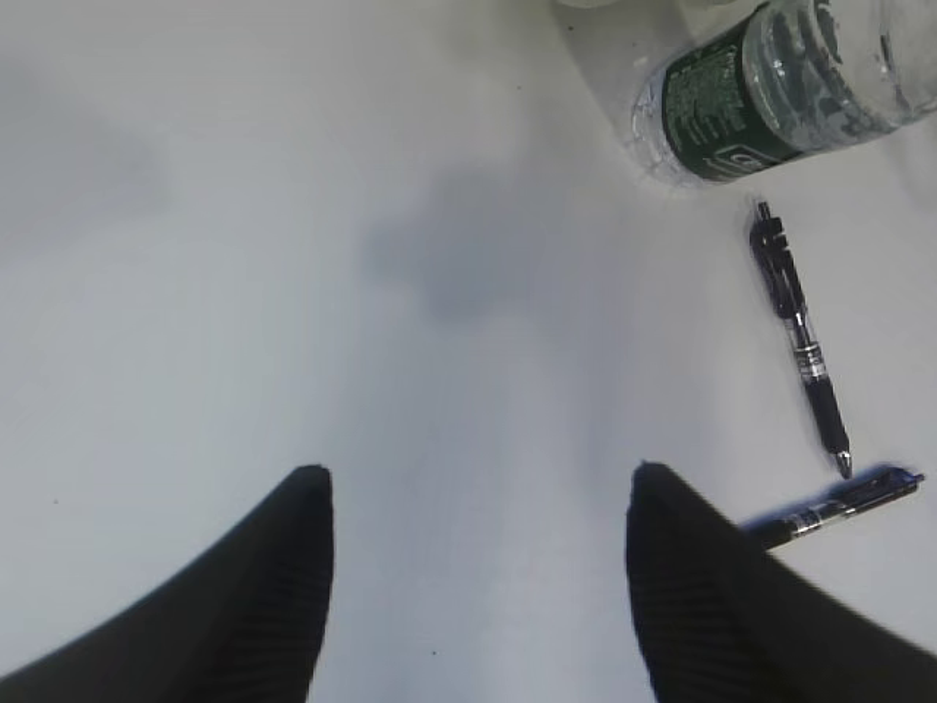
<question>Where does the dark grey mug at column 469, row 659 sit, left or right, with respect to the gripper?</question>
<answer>I can't spot any dark grey mug.</answer>
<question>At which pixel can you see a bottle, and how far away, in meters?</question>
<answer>column 775, row 75, 0.25 metres</answer>
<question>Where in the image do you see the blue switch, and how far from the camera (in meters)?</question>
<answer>This image doesn't seem to have a blue switch in it.</answer>
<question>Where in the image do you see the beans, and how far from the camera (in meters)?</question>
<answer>I don't see any beans in this image.</answer>
